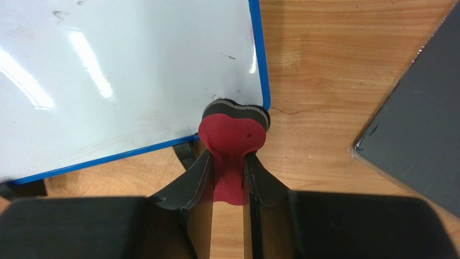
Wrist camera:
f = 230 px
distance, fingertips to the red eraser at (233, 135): 0.029 m
